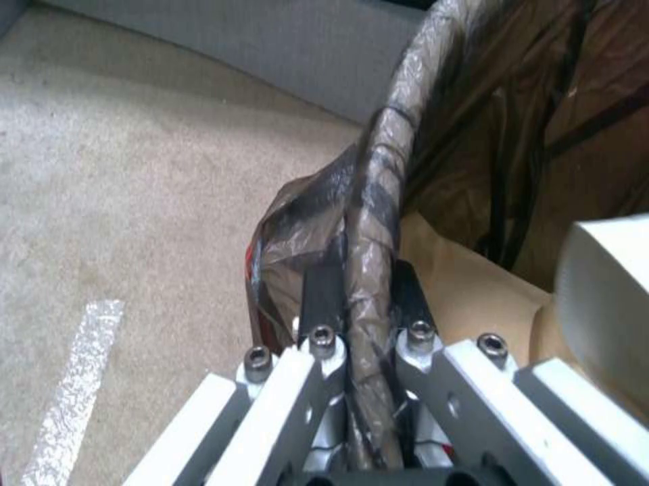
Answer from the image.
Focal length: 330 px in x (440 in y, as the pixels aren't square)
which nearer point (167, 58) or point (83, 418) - Point (83, 418)
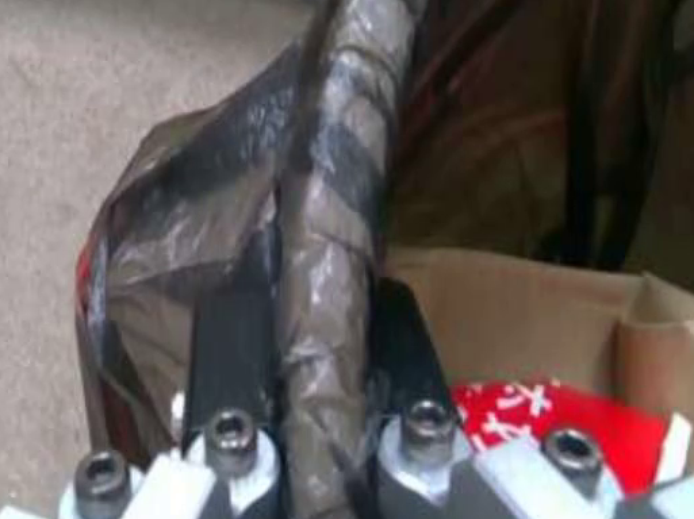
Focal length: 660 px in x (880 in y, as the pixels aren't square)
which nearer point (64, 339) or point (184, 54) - Point (64, 339)
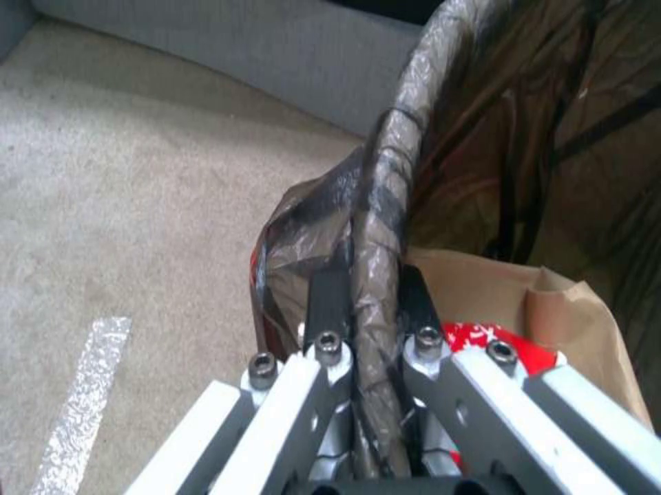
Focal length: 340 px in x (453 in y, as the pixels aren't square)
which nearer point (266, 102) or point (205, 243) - Point (205, 243)
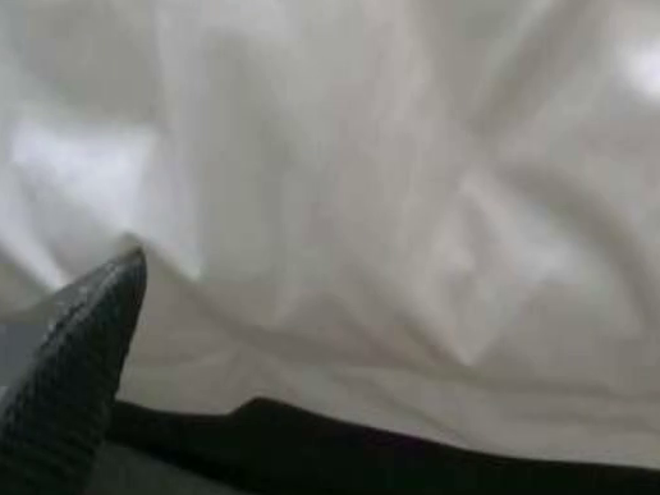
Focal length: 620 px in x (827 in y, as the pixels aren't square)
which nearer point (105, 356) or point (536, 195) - Point (105, 356)
